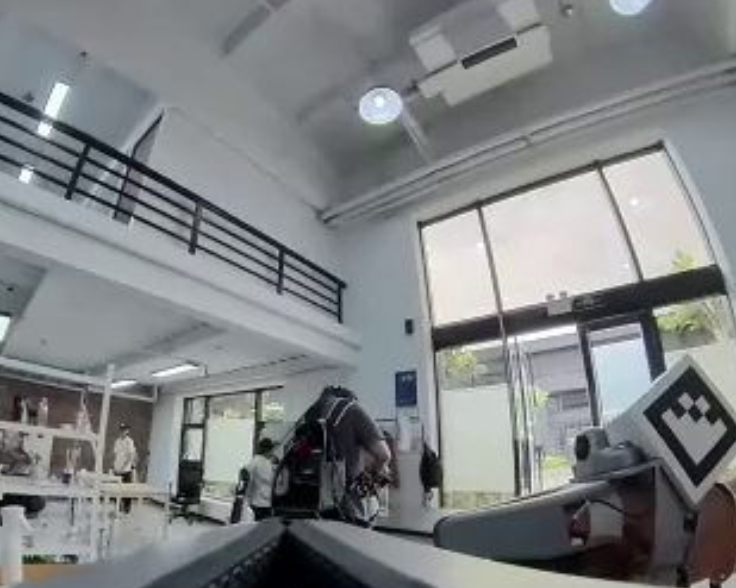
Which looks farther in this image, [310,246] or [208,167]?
[310,246]

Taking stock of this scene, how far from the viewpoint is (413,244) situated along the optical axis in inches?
199.74

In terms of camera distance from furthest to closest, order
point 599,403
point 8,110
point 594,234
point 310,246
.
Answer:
point 310,246 → point 594,234 → point 599,403 → point 8,110

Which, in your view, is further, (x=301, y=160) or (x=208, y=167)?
(x=301, y=160)

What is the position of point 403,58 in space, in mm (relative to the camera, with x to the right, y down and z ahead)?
(524, -2868, 4174)

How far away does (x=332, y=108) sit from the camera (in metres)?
4.75

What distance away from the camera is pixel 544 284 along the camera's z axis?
419.9 cm

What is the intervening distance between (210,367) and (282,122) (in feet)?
12.61

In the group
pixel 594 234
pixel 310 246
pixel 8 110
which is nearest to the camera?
pixel 8 110

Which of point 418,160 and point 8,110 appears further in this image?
point 418,160

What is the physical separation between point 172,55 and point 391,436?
513.1cm

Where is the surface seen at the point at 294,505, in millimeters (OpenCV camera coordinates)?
(-271, 850, 1264)

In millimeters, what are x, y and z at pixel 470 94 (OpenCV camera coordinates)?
(1261, -2363, 4152)

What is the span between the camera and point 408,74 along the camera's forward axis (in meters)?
4.33

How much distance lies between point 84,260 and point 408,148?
4558 millimetres

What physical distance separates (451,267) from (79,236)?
4.16 m

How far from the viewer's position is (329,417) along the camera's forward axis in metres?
1.50

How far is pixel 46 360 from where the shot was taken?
13.286 feet

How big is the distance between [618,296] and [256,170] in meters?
4.46

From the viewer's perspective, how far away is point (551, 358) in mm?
4018

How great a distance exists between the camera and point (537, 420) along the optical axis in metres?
3.83

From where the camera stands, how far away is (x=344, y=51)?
4018mm

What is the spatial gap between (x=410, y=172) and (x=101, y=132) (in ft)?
13.36
